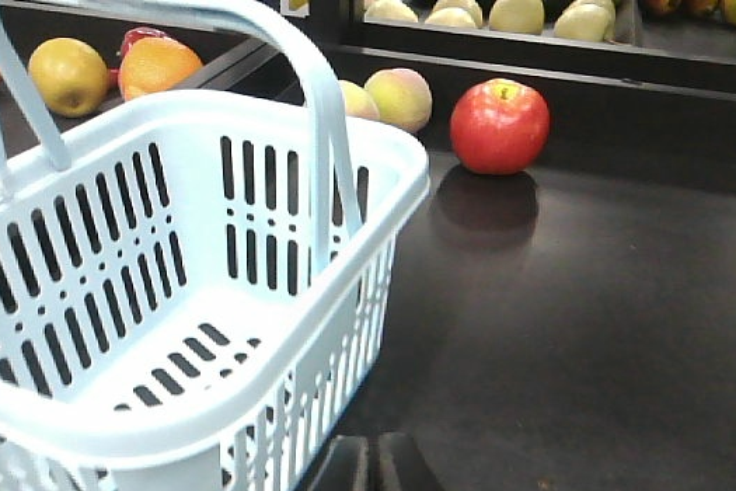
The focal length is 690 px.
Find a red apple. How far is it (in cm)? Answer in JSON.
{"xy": [501, 118], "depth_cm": 68.1}
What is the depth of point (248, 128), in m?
0.453
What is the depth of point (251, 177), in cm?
51.6
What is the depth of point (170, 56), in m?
0.762
